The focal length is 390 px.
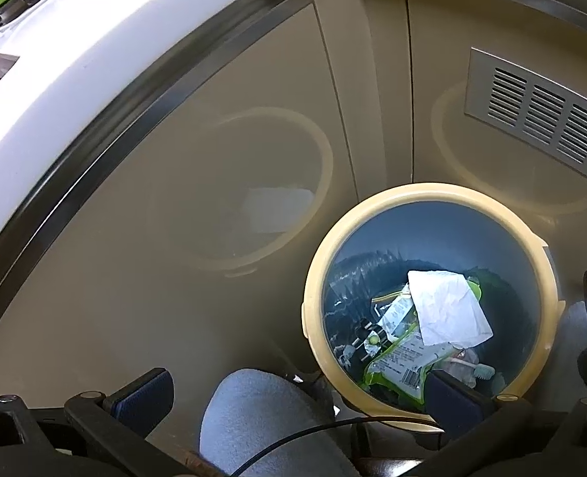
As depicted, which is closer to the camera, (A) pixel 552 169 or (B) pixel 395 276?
(A) pixel 552 169

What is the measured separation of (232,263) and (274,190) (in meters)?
0.08

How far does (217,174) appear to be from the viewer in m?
0.29

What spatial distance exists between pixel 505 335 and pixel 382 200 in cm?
25.8

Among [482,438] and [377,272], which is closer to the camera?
[482,438]

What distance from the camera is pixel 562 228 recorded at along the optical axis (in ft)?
1.21

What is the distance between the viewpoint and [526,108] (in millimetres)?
292

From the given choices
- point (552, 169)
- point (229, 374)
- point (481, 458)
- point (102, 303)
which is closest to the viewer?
point (481, 458)

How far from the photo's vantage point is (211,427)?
1.175ft

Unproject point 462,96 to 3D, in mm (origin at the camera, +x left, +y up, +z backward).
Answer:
(-166, 146, -339)

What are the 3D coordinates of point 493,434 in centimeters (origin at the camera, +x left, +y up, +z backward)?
(-4.5, -4.3, -7.0)

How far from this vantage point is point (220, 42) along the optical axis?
0.758 feet

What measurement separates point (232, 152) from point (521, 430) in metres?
0.27

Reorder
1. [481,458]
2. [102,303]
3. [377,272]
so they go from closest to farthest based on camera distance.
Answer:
[481,458]
[102,303]
[377,272]

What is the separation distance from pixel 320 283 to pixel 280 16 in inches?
11.25

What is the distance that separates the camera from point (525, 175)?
358 mm

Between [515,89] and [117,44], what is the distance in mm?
313

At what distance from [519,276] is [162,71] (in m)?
0.45

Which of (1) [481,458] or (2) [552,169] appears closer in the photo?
(1) [481,458]

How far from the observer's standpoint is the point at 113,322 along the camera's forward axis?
26.9cm

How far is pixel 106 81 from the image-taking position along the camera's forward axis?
0.583 ft

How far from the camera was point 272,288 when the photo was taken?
1.453 ft

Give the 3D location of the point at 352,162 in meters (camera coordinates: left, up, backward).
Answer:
(-0.070, 0.092, -0.454)
